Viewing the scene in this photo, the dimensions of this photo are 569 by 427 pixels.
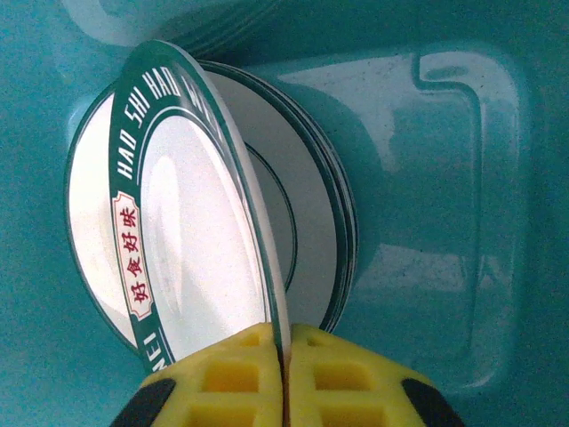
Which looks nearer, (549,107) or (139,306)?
(549,107)

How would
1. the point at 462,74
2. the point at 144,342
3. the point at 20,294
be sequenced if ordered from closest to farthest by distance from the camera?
the point at 462,74
the point at 144,342
the point at 20,294

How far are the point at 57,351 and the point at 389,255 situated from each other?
9.08 inches

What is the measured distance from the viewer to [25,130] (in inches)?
8.67

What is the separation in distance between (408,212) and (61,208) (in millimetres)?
239

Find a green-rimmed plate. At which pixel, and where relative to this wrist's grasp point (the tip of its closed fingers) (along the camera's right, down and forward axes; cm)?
[178,258], offset (-5.8, -1.0, 8.9)

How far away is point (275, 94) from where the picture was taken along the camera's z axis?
154mm

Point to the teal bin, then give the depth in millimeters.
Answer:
[444, 178], 167 millimeters

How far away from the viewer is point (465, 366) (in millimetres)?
180

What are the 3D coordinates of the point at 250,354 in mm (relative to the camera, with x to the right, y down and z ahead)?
(-8, 30, 73)

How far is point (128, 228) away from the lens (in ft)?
0.660

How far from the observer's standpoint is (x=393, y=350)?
0.192m

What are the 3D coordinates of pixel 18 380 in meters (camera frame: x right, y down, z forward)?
(-0.166, 0.104, 0.212)

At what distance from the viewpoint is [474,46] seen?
0.150m

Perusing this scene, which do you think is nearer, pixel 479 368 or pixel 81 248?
pixel 479 368

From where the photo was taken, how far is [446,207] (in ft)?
0.556

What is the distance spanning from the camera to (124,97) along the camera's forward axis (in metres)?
0.162

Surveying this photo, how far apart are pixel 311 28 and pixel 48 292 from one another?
24.5 centimetres
